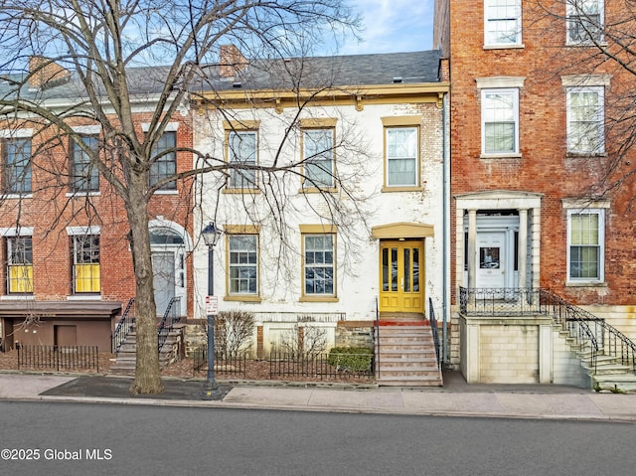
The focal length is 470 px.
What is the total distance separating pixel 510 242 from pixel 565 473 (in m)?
9.38

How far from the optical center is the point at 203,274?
1572 centimetres

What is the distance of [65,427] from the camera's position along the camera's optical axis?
8859 mm

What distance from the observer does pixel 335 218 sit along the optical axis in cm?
1490

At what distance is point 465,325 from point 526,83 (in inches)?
302

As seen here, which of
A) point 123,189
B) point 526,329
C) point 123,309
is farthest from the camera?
point 123,309

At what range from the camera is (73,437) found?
27.1 ft

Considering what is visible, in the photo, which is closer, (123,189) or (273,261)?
(123,189)

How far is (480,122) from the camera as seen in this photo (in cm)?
1467

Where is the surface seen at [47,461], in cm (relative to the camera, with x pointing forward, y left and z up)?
(729, 420, -347)

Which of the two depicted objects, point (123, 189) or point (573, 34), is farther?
point (573, 34)

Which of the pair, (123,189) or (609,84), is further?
(609,84)

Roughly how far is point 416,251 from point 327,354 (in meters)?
4.44

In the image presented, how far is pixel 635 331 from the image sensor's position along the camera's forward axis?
14250 millimetres

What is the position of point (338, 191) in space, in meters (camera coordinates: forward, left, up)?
(15.14, -0.66, 1.51)

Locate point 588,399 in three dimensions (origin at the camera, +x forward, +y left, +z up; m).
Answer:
(10.96, -6.32, -3.78)

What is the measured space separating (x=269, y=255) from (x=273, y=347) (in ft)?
9.74

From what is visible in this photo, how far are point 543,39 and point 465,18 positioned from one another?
8.06 ft

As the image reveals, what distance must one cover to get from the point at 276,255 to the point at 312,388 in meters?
5.03

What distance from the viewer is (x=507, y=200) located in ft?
47.5

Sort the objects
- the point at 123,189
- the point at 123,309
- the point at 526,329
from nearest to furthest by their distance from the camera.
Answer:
the point at 123,189, the point at 526,329, the point at 123,309

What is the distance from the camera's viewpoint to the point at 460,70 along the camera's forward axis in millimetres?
14719

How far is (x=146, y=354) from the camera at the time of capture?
36.7ft
